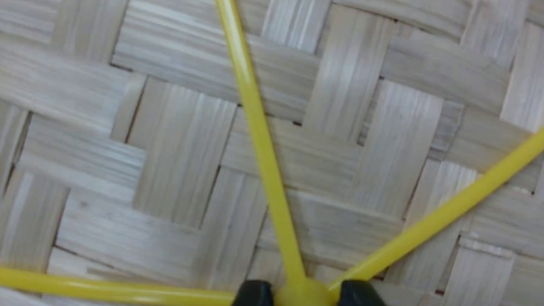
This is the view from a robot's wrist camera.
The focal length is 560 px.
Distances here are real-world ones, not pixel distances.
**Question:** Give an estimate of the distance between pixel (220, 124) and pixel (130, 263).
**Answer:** 35 mm

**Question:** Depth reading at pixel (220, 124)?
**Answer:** 117 mm

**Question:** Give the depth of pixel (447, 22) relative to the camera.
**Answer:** 112 mm

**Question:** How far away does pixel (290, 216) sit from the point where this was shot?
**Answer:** 118 mm

